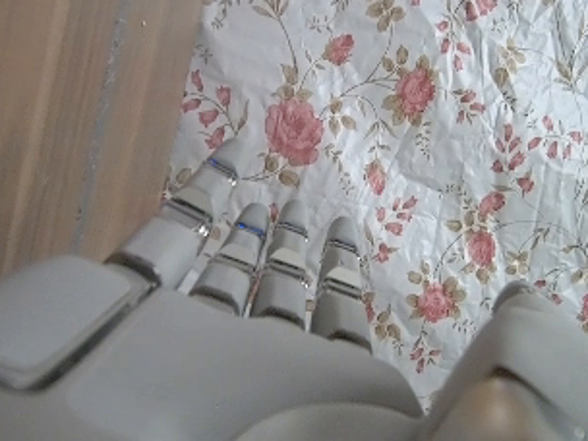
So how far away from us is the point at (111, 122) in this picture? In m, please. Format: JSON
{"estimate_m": 0.312}
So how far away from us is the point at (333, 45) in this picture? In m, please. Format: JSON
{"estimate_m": 0.570}
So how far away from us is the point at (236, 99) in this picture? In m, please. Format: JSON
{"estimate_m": 0.556}
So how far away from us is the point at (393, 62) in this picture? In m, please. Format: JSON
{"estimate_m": 0.580}
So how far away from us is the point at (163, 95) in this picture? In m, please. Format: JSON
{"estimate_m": 0.445}
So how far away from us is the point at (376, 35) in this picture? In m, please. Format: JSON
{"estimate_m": 0.574}
